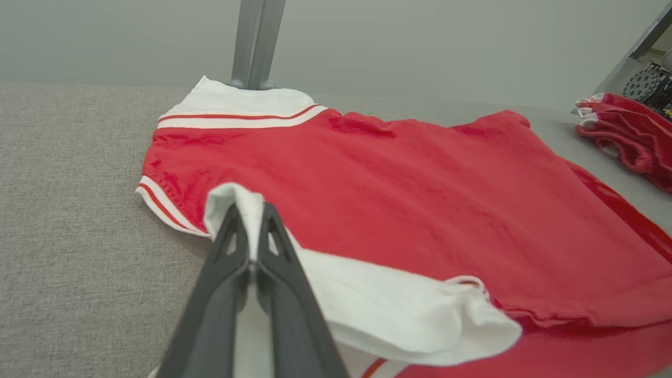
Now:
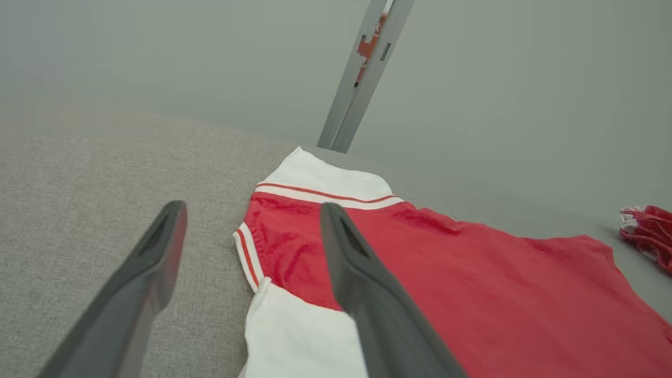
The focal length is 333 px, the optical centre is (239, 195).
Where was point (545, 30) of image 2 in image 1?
out of view
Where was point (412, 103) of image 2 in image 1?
[334, 2]
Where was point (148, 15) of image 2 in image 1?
out of view
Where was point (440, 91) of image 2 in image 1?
out of view
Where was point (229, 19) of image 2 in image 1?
out of view
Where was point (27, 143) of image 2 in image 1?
out of view
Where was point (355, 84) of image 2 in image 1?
out of view
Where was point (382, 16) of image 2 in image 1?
out of view
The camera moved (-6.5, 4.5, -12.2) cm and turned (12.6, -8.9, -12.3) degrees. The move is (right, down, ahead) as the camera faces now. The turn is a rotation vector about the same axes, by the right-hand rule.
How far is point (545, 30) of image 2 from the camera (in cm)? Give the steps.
Match in image 1: out of view, so can't triangulate
Estimated depth ≈ 62.7 cm
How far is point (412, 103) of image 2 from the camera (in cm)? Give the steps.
Match in image 1: (334, 2)
Lens distortion: small
Without the rotation = (334, 2) rotated by (-12.6, 8.9, 12.3) degrees = (412, 109)
Parallax in y = 109 - 103 = 6 px, too small to triangulate
Estimated depth ≈ 72.7 cm
